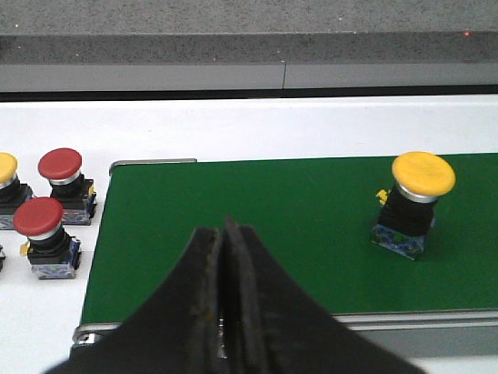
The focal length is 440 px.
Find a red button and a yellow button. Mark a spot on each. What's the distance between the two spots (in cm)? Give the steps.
Red button: at (39, 215), depth ≈ 35.5 cm
Yellow button: at (423, 173), depth ≈ 29.7 cm
Gap across the image ≈ 27.9 cm
Depth gap = 35.5 - 29.7 = 5.8 cm
Total distance = sqrt(gap across the image^2 + depth gap^2) = sqrt(27.9^2 + 5.8^2) = 28.5 cm
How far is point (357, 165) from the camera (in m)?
0.396
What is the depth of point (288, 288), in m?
0.084
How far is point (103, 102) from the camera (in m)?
0.583
